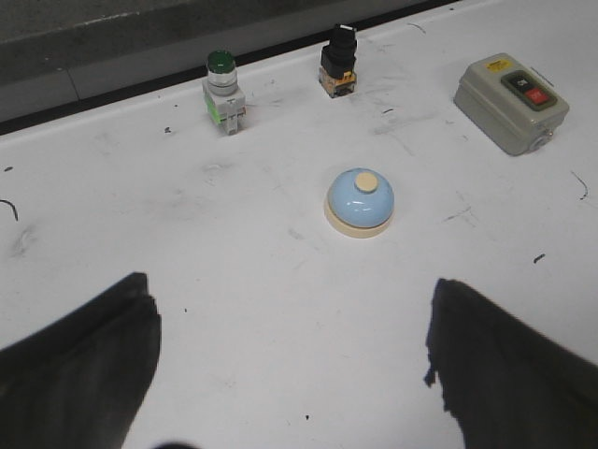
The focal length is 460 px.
Question: Determine the length of the grey switch box at (503,98).
Answer: My estimate is 110 mm.

Question: Please tell me the depth of the grey switch box at (503,98) as seen from the camera.
Answer: 451 mm.

